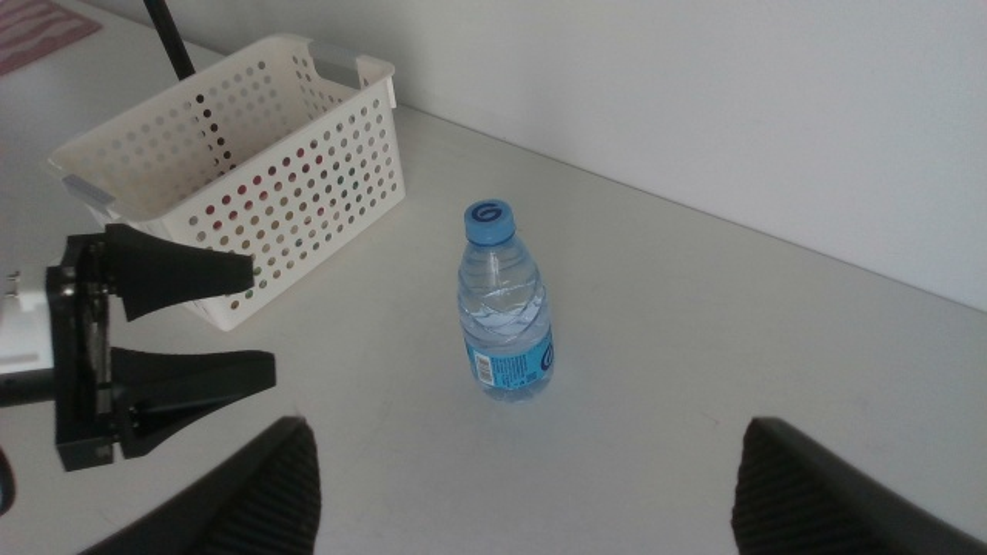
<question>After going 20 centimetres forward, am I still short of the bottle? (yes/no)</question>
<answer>yes</answer>
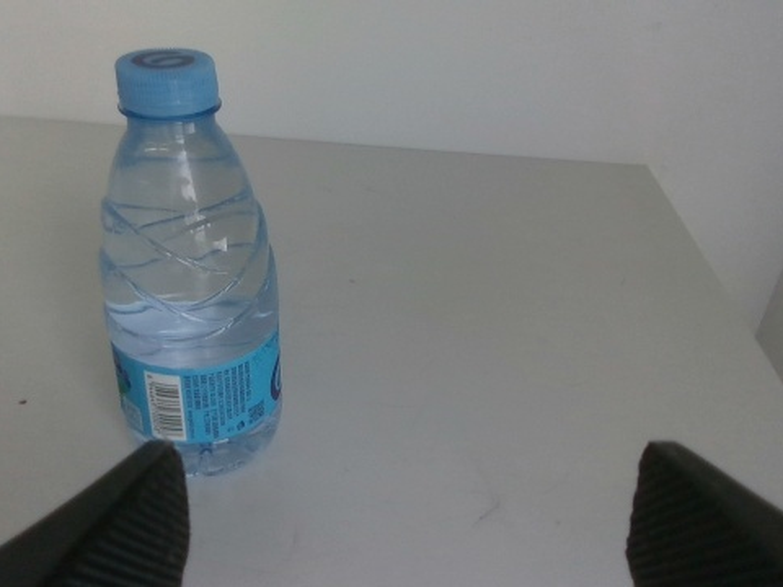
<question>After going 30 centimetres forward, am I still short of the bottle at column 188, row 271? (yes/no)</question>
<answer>no</answer>
